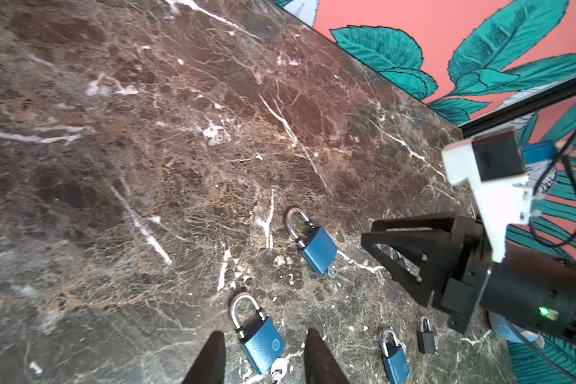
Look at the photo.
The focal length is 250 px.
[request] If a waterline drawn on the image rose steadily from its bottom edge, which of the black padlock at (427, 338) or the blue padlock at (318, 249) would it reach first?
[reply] The black padlock
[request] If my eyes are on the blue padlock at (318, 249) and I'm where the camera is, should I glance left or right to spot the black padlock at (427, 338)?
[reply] Right
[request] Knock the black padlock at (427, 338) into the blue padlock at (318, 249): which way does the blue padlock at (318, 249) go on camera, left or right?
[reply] Left
